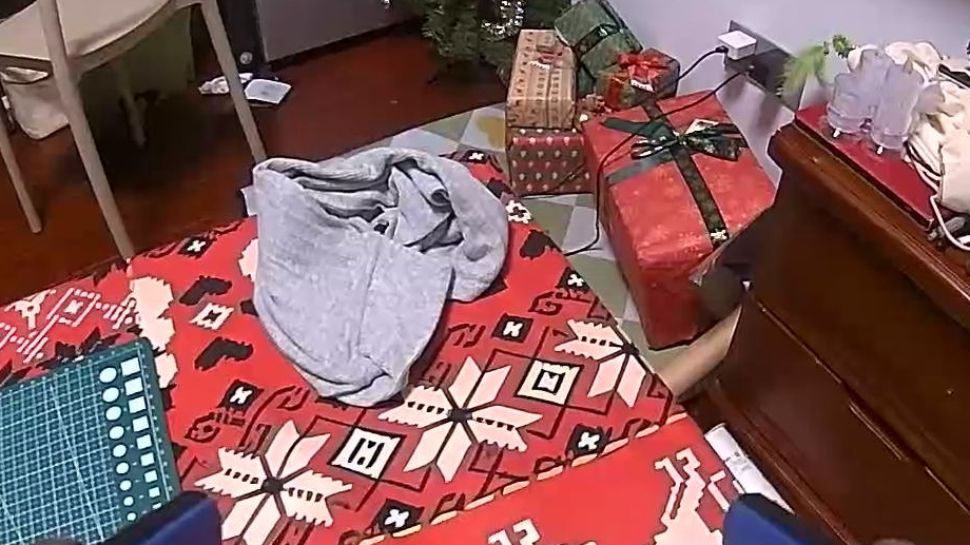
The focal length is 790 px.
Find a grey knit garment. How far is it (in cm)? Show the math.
Location: (365, 239)
Opposite edges: (255, 277), (497, 274)
Size in the image = sqrt((497 - 255)^2 + (277 - 274)^2) = 242 px
Real size: about 17.7 cm
Distance = focal length * real size / size in the image = 790 * 17.7 / 242 = 57.8 cm
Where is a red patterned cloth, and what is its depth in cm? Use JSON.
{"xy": [529, 377], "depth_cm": 52.6}
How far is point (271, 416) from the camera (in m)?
0.508
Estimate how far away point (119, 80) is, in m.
1.516
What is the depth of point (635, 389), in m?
0.516
